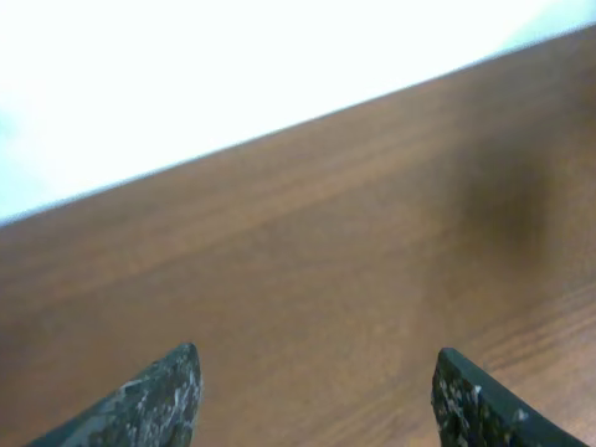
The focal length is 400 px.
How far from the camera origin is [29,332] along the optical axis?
448 millimetres

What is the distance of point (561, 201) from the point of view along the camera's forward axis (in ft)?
1.571

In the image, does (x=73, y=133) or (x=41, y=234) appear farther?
(x=41, y=234)

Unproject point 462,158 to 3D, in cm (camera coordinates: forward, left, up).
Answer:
(53.5, -22.4, 8.9)

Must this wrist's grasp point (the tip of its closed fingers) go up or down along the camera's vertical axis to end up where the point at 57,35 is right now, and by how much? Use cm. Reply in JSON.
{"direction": "up", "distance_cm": 21.7}

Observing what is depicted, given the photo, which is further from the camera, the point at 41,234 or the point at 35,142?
the point at 41,234

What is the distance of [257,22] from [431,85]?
30.6cm

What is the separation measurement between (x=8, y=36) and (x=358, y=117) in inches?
16.37

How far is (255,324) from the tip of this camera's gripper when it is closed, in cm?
34.4

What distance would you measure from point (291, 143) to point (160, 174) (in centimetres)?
18.5

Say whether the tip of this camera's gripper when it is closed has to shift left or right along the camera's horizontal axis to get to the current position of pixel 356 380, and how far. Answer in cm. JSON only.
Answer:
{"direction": "right", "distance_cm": 5.1}

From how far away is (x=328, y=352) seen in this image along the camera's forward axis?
1.319ft

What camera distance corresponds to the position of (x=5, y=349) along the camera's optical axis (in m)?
0.440

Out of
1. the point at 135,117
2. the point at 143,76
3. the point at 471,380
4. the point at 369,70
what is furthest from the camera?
the point at 369,70

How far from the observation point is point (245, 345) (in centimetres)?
41.5

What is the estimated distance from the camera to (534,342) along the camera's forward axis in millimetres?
385

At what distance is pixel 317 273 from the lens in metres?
0.455

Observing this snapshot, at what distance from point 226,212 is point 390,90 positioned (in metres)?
0.327

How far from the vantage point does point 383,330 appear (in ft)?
1.341

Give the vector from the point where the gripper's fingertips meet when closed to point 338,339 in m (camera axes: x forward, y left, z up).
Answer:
(0.314, -0.036, -0.084)

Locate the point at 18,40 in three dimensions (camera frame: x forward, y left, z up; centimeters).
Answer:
(39.6, 26.3, 17.3)

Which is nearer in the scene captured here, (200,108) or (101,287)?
(101,287)

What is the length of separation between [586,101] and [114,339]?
2.346 feet

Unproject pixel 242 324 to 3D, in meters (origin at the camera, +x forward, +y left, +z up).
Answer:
(0.429, 0.057, -0.106)

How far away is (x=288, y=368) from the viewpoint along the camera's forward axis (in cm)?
39.7

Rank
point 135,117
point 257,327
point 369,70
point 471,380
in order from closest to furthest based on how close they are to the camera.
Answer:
1. point 471,380
2. point 257,327
3. point 135,117
4. point 369,70

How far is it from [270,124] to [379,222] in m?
0.223
